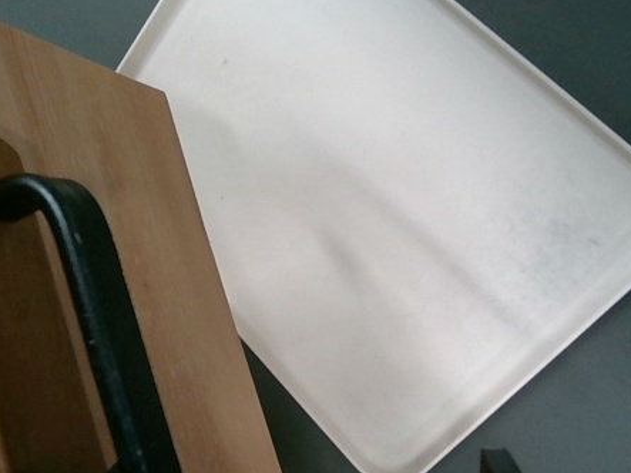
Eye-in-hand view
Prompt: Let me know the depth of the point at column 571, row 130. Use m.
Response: 0.323 m.

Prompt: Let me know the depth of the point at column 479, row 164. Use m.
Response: 0.346 m.

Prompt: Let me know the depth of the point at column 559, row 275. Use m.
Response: 0.326 m.

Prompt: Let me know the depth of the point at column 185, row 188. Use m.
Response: 0.228 m.

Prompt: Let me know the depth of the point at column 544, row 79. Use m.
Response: 0.321 m.

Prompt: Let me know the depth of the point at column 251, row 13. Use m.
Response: 0.412 m.

